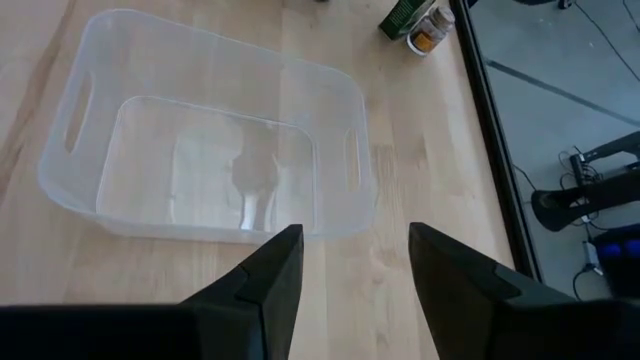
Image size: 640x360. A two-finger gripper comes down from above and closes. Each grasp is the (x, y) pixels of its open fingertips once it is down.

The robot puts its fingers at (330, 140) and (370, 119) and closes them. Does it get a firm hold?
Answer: Yes

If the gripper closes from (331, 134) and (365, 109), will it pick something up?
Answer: Yes

